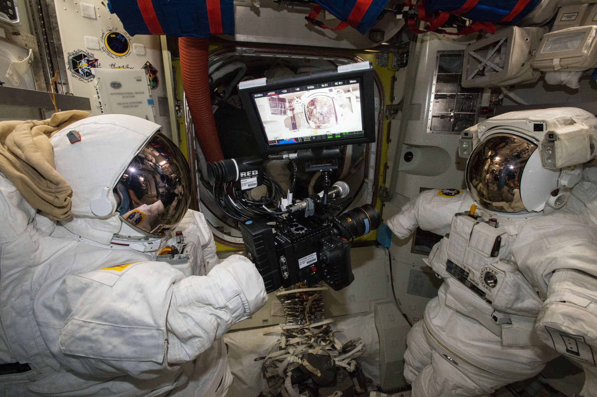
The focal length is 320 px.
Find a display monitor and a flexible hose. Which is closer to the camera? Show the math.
Display monitor: at (312, 108), depth ≈ 63.2 cm
Flexible hose: at (200, 95), depth ≈ 78.4 cm
Comparison: 63.2 < 78.4
Answer: display monitor
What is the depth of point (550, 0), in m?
0.637
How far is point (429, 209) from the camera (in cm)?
73.1
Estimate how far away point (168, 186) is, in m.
0.457
